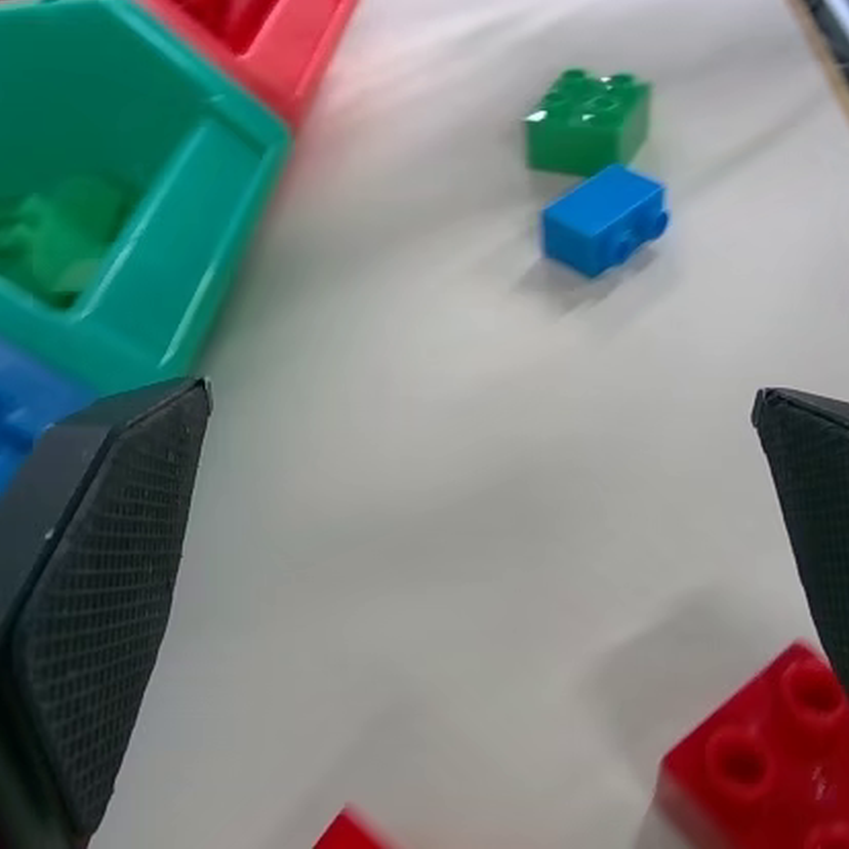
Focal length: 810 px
- If the items were listed from top to bottom as they appear in the image, would the red block at <780, 772> come after the blue block at <612, 214>?
a) no b) yes
- b
- If y counts upward from the bottom of the image, does max(y of the blue block at <612, 214>, y of the red block at <780, 772>) equal the y of the blue block at <612, 214>?
a) yes b) no
- a
- In a re-render with exponential distance fog, which would show stronger contrast, the red block at <780, 772> or the blue block at <612, 214>?
a) the blue block b) the red block
- b
- Someone directly in front of the camera, looking back at it, wants to face the blue block at <612, 214>. Should they turn right or left?
a) left b) right
- a
